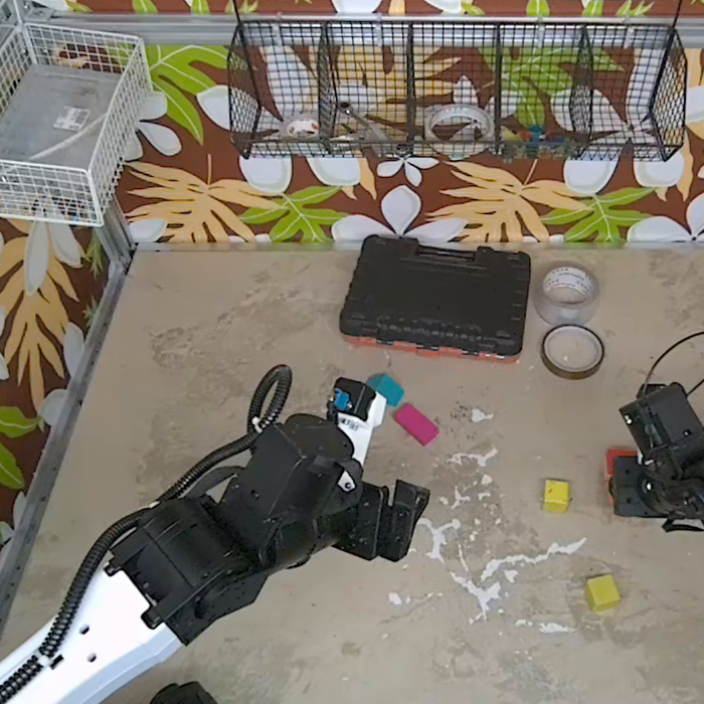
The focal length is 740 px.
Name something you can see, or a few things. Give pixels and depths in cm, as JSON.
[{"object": "magenta block", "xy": [420, 427], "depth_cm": 101.0}, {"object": "black tool case", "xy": [401, 293], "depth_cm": 111.0}, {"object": "brown tape roll", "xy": [560, 374], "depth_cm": 107.0}, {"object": "yellow-green cube", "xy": [603, 593], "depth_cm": 85.0}, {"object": "clear tape roll", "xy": [566, 293], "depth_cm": 116.5}]
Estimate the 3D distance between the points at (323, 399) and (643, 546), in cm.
46.8
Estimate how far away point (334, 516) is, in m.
0.605
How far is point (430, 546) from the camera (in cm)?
91.1
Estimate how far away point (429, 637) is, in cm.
84.7
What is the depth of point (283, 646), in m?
0.838
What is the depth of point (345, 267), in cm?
120.1
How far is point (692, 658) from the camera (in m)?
0.831
